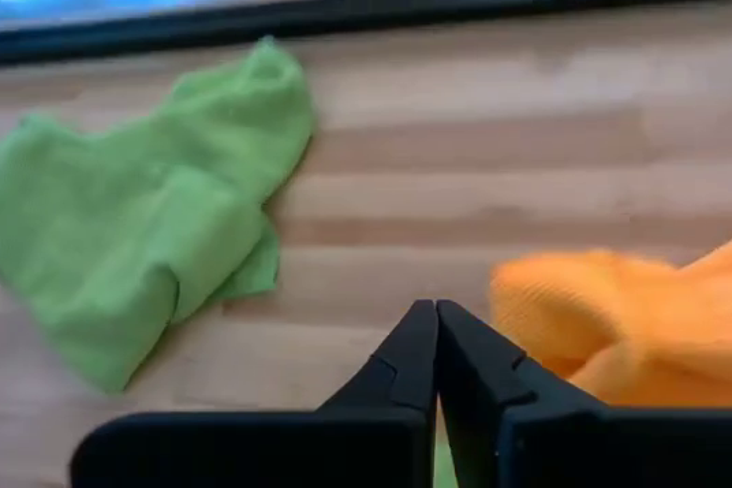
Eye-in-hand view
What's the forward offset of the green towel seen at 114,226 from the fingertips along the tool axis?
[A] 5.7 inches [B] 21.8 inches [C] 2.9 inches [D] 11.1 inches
A
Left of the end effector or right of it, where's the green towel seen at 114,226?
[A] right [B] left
B
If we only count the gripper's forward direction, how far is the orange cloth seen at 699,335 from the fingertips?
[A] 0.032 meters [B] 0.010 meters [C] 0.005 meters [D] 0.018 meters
A
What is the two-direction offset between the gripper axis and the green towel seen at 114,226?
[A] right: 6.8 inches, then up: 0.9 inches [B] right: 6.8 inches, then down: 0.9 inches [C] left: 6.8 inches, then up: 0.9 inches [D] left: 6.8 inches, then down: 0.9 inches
D
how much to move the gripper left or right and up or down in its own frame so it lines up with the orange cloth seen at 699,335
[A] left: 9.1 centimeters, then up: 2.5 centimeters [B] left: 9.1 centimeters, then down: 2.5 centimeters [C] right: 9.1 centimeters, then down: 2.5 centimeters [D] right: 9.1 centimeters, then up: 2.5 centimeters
C
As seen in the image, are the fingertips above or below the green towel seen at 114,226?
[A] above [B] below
B
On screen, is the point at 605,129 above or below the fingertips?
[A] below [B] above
B
